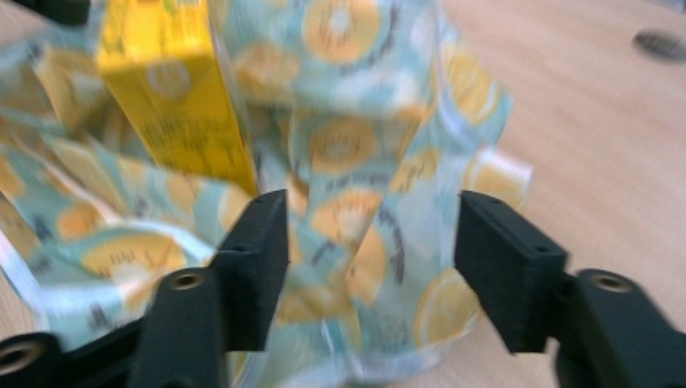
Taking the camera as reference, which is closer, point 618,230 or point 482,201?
point 482,201

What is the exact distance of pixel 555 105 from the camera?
0.271m

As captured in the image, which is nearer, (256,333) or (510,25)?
(256,333)

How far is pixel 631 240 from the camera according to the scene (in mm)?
207

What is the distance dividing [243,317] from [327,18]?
18.2 centimetres

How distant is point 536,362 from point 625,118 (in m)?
0.209

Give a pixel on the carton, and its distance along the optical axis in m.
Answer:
(182,97), 0.137 m

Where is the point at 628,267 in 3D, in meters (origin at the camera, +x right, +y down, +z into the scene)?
(0.161, 0.042, 0.197)

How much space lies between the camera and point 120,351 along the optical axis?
6.2 cm

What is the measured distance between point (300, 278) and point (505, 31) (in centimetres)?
30.3

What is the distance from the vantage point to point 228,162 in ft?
0.567

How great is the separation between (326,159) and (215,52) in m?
0.095

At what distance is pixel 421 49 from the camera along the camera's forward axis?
187 millimetres

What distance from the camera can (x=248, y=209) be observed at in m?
0.091

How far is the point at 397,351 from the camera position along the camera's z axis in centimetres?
16.0

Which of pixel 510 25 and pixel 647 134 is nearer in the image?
pixel 647 134

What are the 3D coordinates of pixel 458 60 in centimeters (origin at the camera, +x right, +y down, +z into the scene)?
(5.6, -6.4, 16.7)

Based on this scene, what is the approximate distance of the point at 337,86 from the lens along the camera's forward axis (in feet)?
0.642
